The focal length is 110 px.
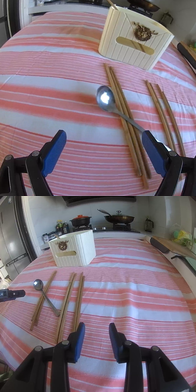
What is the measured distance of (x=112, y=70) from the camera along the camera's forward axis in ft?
0.75

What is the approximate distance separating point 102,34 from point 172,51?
0.45 metres

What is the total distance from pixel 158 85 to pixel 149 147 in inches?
8.09

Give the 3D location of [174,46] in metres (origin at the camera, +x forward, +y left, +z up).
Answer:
(0.527, -0.520, 0.366)

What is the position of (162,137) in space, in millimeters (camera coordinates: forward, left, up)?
(163, -120, -73)

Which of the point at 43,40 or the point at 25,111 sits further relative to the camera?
the point at 43,40

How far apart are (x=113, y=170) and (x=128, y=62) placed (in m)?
0.24

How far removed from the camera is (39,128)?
0.13 m

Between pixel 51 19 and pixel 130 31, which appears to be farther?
pixel 51 19

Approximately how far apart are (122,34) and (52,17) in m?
0.44

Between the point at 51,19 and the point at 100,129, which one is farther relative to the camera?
the point at 51,19

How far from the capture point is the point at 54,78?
0.19 metres

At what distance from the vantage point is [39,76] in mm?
183

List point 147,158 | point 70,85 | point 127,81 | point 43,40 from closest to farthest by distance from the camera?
point 147,158, point 70,85, point 127,81, point 43,40

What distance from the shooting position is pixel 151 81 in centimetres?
24.2

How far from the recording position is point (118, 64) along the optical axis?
0.25m

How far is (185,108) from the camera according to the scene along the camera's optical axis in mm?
222

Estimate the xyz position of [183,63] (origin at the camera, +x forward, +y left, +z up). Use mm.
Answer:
(408, -450, 192)

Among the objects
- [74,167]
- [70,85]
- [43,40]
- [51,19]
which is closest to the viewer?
[74,167]

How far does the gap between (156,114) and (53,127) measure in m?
0.19

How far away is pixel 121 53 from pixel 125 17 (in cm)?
9.1

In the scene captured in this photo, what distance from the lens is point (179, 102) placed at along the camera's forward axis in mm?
230

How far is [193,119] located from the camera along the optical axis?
207mm
